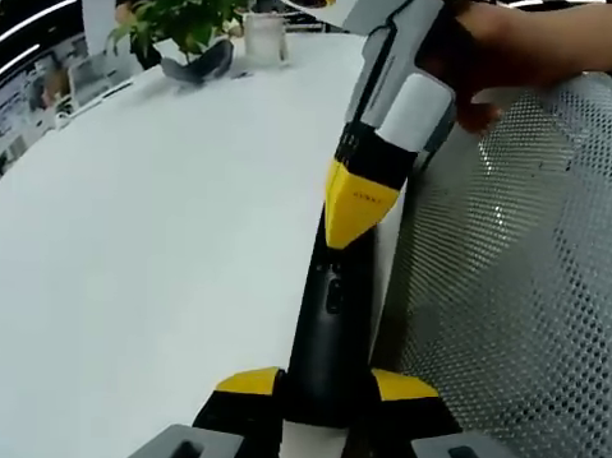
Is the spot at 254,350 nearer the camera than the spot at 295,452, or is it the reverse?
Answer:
The spot at 295,452
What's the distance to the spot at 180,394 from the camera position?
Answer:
11.7 cm
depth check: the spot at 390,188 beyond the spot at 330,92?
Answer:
No
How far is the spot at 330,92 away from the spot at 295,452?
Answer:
45.5 cm
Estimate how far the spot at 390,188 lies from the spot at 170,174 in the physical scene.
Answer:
23.7 cm
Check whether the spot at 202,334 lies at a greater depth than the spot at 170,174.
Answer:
No
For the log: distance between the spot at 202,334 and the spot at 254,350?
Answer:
3.4 cm
